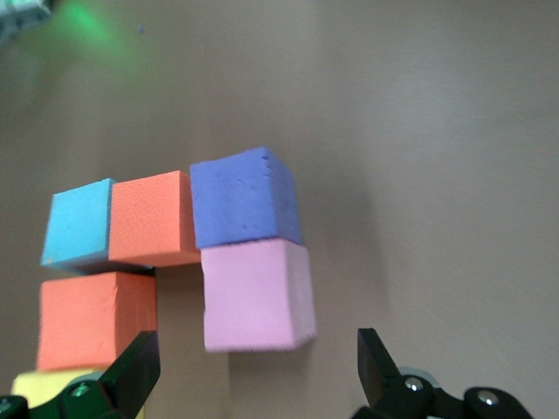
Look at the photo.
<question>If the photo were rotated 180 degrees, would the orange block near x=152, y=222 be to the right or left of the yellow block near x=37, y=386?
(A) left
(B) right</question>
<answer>(A)</answer>
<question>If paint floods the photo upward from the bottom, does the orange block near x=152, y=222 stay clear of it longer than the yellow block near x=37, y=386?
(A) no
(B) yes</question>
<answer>(B)</answer>
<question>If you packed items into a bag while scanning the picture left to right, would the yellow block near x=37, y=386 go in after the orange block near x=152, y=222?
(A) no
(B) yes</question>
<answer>(A)</answer>
